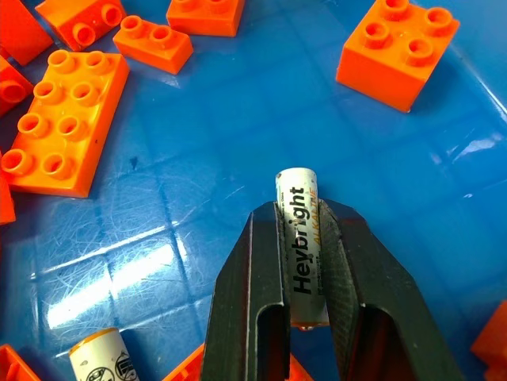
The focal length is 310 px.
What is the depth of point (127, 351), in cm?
10.0
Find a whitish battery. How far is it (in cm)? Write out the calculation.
Location: (294, 184)
Edges: (294, 167), (310, 327)
Size in pixels = √((310 - 294)² + (327 - 167)²) = 161 px
True size ≈ 4.8 cm
Depth = focal length · true size / size in pixels = 310 · 4.8 / 161 = 9.2 cm
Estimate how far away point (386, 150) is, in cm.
11.8
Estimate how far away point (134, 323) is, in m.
0.103
